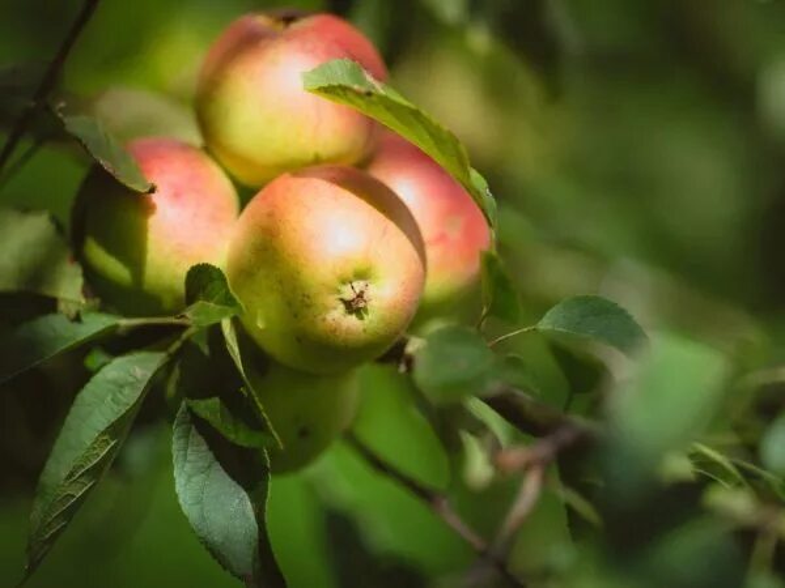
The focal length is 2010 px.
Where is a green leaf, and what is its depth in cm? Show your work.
Position in the image: (87, 446)
Opposite edges: (26, 571), (144, 352)
Size in pixels = sqrt((144 - 26)**2 + (571 - 352)**2) = 249 px
Physical size ~ 7.1 cm
Depth = focal length * physical size / size in pixels = 2010 * 7.1 / 249 = 57.3 cm
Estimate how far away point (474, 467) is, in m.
0.740
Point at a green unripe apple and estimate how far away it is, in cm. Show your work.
Position in the image: (326, 268)
Opposite edges: (326, 166), (326, 373)
Size in pixels = 373 - 166 = 207 px
Physical size ~ 6.0 cm
Depth = focal length * physical size / size in pixels = 2010 * 6.0 / 207 = 58.3 cm
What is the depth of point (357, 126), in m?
0.620
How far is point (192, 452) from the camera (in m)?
0.577
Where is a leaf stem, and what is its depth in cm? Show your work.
Position in the image: (153, 322)
Opposite edges: (119, 324), (190, 320)
Size in pixels = sqrt((190 - 119)**2 + (324 - 320)**2) = 71 px
Physical size ~ 2.1 cm
Depth = focal length * physical size / size in pixels = 2010 * 2.1 / 71 = 59.5 cm
